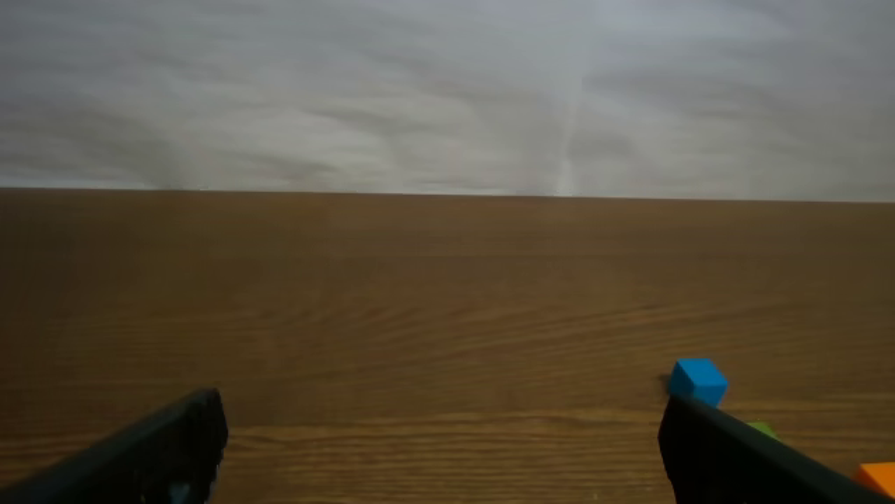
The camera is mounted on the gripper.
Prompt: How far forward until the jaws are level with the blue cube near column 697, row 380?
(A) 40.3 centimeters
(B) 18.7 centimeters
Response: (B)

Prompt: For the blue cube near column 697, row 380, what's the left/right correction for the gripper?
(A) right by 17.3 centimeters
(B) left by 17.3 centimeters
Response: (A)

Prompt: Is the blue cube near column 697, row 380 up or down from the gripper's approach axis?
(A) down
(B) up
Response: (A)

